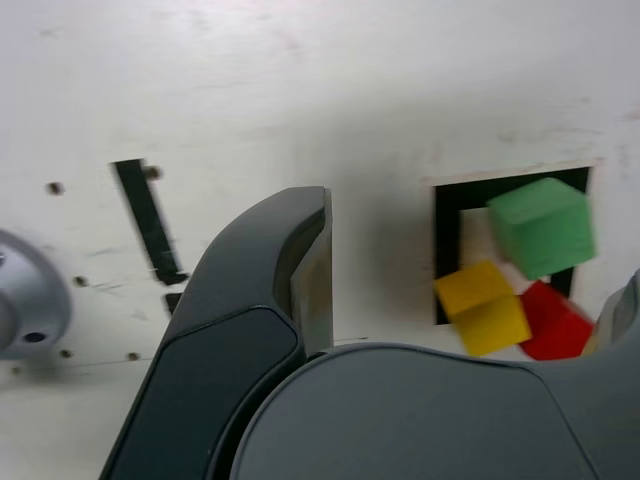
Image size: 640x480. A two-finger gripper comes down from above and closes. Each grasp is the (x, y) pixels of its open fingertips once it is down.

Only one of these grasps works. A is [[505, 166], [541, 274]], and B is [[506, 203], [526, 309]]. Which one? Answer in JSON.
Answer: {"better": "A", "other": "blocked"}

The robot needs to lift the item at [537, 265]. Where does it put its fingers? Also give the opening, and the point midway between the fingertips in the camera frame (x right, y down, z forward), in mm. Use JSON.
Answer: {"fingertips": [[503, 165], [530, 282]], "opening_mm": 85, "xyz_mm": [124, -8, 239]}

